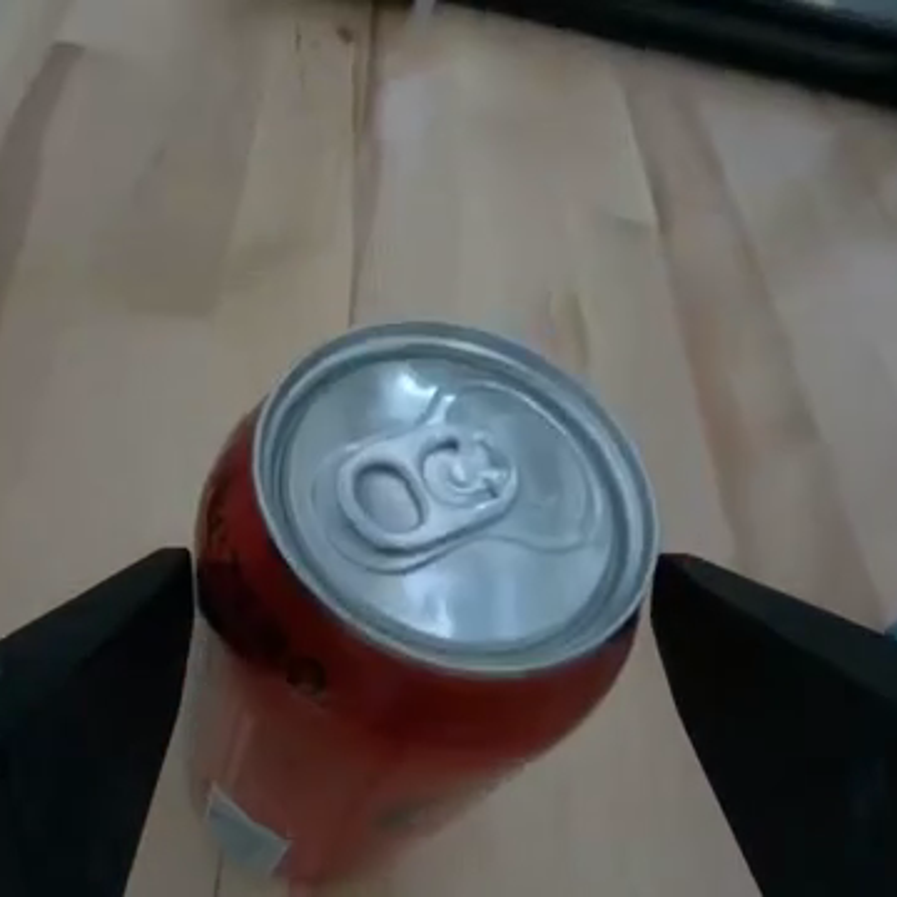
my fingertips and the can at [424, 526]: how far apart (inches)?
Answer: Roughly 0.6 inches.
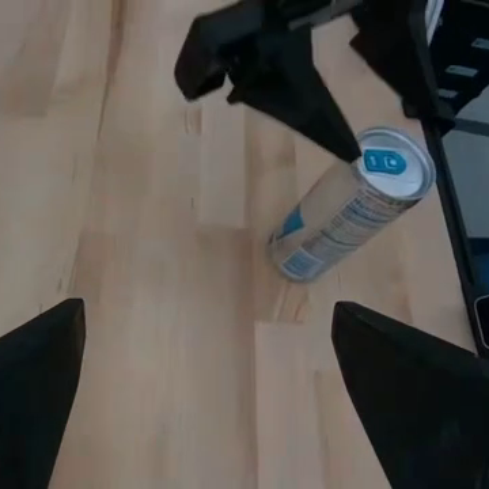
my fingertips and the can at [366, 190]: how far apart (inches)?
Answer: Roughly 6.5 inches.
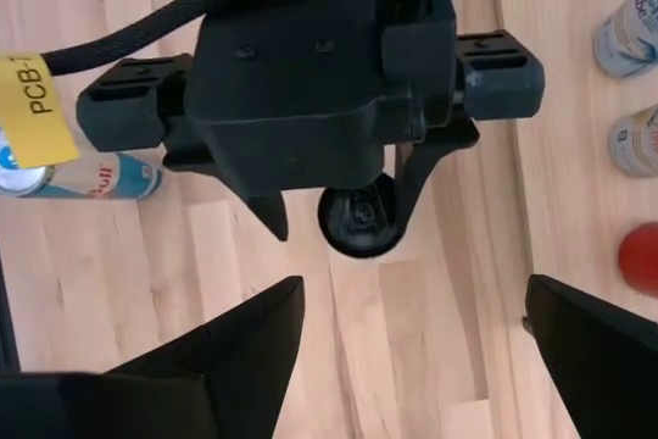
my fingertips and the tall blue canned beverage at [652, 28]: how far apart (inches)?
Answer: Roughly 11.0 inches.
